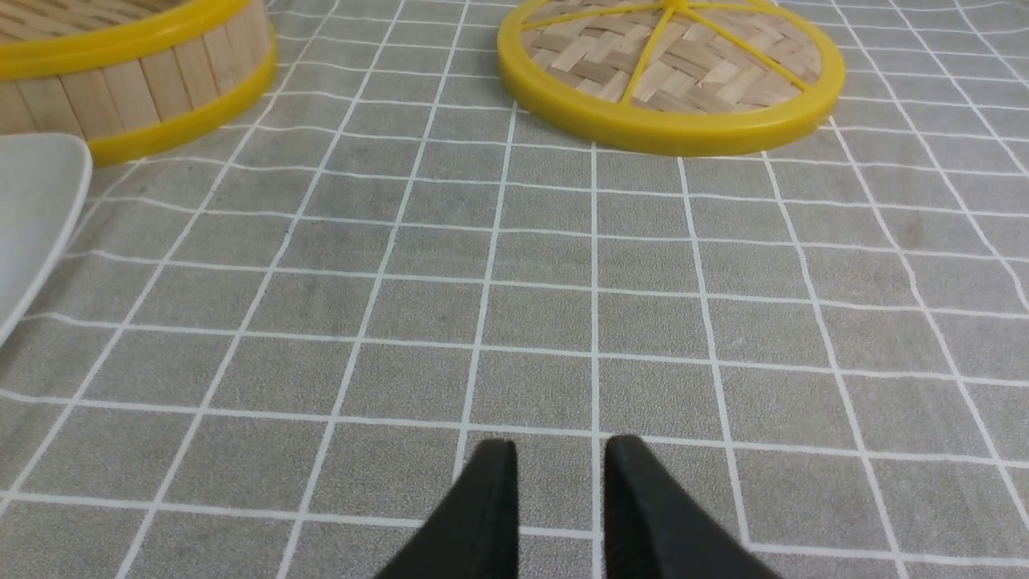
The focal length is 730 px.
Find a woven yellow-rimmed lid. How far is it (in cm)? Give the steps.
Position in the image: (673, 77)
Endpoints: (502, 78), (842, 78)
Span in the image = 842 - 502 = 340 px
Real span: about 21.3 cm
Distance = focal length * real span / span in the image = 730 * 21.3 / 340 = 45.7 cm
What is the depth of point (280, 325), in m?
0.306
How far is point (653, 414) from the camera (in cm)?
27.8
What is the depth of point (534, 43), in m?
0.471
